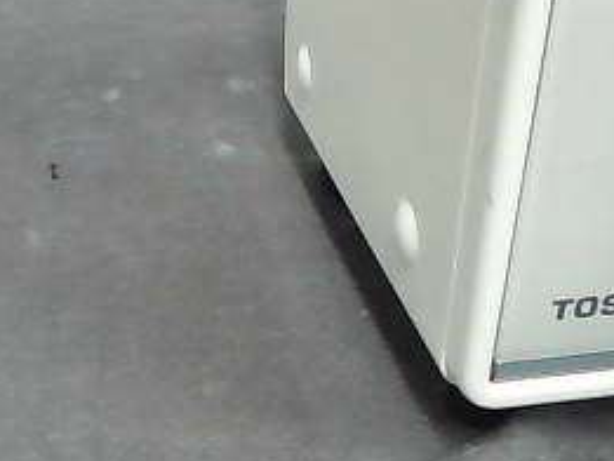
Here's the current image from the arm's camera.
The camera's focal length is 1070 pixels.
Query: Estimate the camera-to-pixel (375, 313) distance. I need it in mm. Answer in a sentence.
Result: It's about 372 millimeters away.
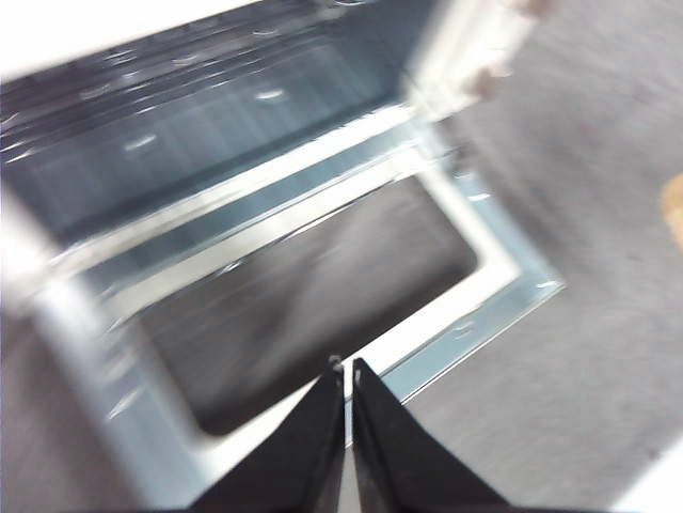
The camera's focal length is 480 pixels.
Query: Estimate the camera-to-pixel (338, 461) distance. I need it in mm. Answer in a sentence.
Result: It's about 97 millimeters away.
